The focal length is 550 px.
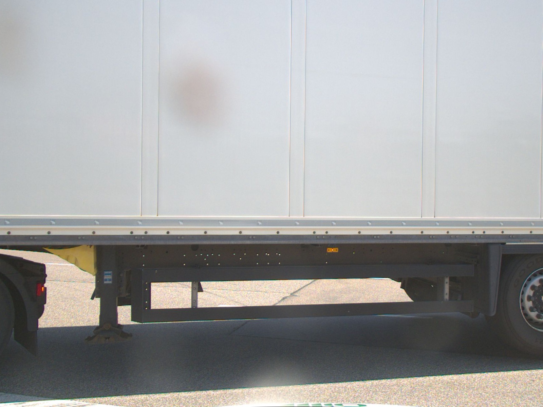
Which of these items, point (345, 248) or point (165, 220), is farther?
point (345, 248)

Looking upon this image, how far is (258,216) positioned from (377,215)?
113cm

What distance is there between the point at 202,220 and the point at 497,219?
270 cm

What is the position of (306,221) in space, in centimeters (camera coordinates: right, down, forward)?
(30, 15, 464)

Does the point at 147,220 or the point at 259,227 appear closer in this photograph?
the point at 147,220

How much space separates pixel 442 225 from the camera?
485cm

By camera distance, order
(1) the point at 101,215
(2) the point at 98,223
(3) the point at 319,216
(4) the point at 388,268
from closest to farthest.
1. (2) the point at 98,223
2. (1) the point at 101,215
3. (3) the point at 319,216
4. (4) the point at 388,268

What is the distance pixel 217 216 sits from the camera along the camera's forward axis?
4.82 m

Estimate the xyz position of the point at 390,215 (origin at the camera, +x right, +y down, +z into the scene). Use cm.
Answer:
(111, 11, 510)

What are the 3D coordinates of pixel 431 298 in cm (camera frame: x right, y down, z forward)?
(211, 120, 717)

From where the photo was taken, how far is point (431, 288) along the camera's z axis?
6797 mm

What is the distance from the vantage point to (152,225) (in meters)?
4.46

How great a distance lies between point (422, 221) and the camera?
15.9ft

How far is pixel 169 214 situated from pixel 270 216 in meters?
0.89

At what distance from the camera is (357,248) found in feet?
15.6

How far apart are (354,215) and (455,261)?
3.87 ft

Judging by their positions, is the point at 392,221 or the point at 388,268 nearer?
the point at 392,221

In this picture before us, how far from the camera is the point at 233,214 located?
191 inches

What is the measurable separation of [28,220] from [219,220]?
146cm

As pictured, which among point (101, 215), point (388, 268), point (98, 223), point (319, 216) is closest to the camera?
point (98, 223)

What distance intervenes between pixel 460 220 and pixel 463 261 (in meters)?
0.63

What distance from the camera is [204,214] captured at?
4.83m

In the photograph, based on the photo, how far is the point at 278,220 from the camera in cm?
463
